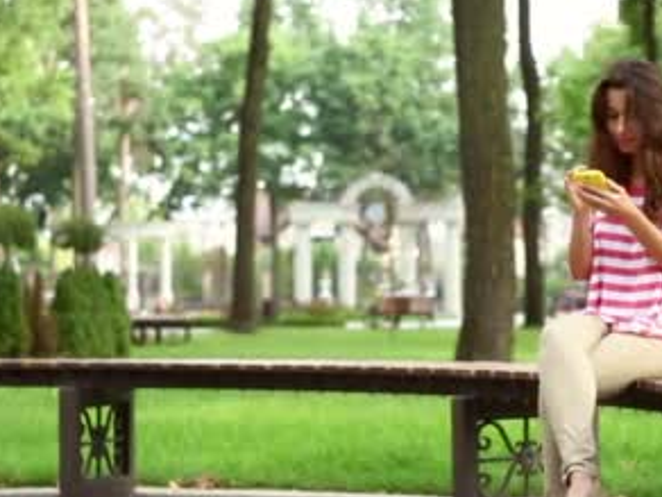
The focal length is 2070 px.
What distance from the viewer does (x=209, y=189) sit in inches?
2655

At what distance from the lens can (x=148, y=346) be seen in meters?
29.9

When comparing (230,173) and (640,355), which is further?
(230,173)

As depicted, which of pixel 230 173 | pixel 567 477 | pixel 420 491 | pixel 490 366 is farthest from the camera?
pixel 230 173

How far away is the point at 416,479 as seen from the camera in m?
10.9

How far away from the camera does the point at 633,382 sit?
745cm

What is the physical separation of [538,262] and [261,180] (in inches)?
1249

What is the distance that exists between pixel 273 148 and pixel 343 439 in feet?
178

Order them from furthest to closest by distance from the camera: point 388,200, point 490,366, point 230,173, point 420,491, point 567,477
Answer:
1. point 230,173
2. point 388,200
3. point 420,491
4. point 490,366
5. point 567,477

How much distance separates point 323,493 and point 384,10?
68275mm

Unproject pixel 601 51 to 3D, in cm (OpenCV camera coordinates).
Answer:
(924, -674, 7039)

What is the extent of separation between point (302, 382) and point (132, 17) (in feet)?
192

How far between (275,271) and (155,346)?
24.4 meters

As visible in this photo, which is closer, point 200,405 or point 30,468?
point 30,468

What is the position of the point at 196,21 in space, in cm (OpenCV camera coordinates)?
(-469, -790, 7261)

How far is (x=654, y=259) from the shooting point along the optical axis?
745 centimetres

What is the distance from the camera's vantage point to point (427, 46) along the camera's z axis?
74622mm

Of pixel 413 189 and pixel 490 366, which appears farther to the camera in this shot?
pixel 413 189

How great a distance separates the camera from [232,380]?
10151mm

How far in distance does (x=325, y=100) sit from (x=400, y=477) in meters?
57.8

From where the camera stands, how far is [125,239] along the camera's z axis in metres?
62.4

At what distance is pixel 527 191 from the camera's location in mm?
28631

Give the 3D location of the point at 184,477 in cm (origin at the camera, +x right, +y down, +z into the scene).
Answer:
(-81, 127, 1154)
